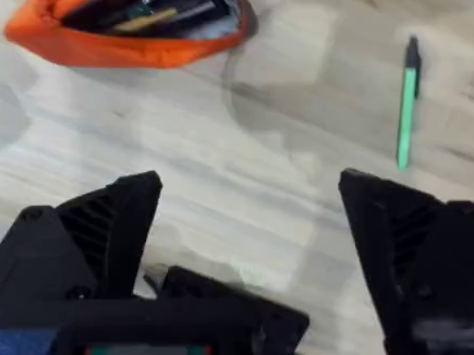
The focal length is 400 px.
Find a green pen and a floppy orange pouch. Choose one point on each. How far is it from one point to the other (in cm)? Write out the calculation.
Green pen: pixel (412, 60), depth ≈ 40.5 cm
Floppy orange pouch: pixel (131, 15), depth ≈ 38.7 cm
Gap in the image plane ≈ 28.3 cm
Depth gap = 40.5 - 38.7 = 1.8 cm
Total distance = √(gap in the image plane² + depth gap²) = √(28.3² + 1.8²) = 28.4 cm
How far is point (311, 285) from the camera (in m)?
0.52
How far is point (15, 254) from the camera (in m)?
0.12
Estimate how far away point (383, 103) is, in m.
0.43
